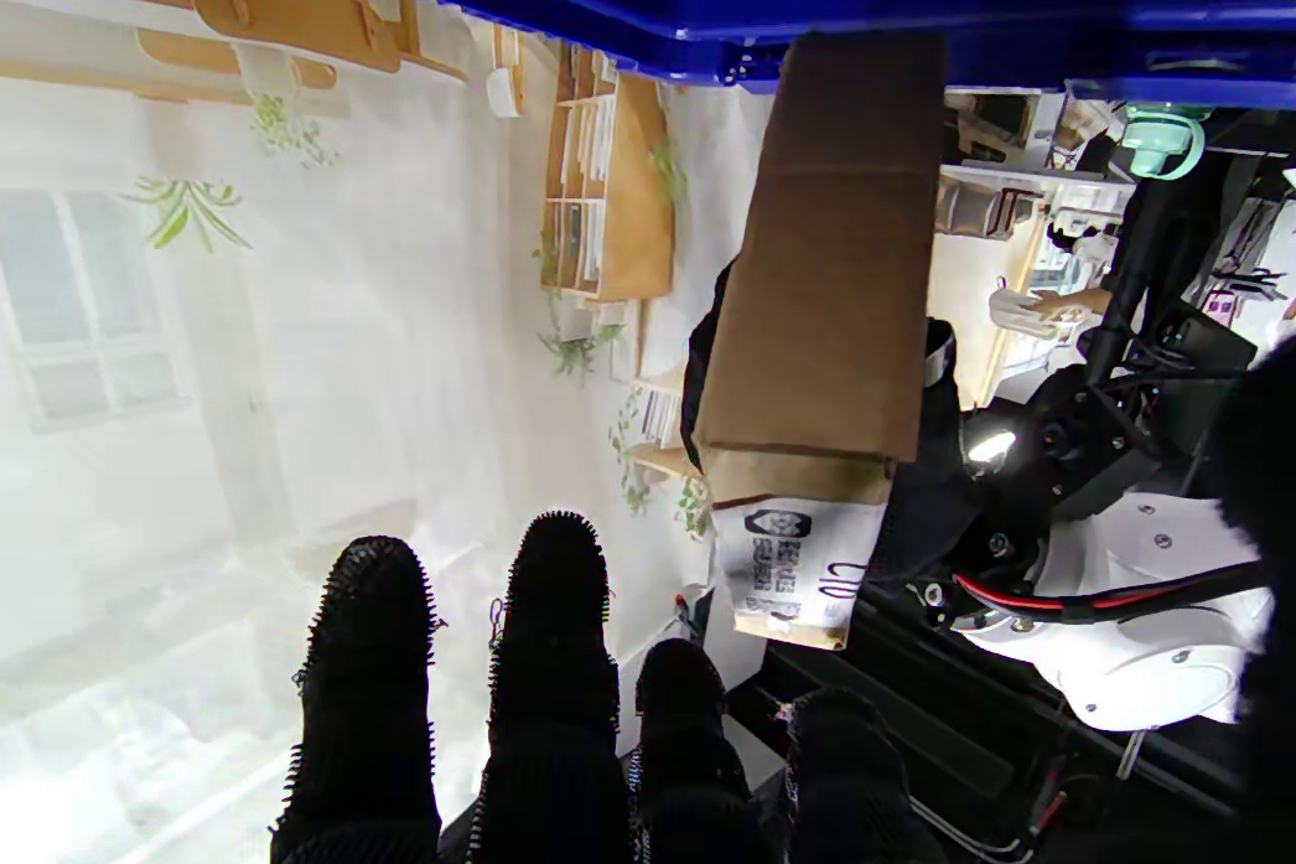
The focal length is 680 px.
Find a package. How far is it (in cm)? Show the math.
Pixel: (808, 423)
Edge pixels: (723, 306), (922, 352)
Apparent span = √((922 − 723)² + (352 − 306)²) = 204 px
True span ≈ 3.5 cm
Depth = focal length × true span / apparent span = 680 × 3.5 / 204 = 11.7 cm
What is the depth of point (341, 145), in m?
0.595
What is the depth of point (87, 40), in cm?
44.3
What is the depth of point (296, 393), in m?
0.585
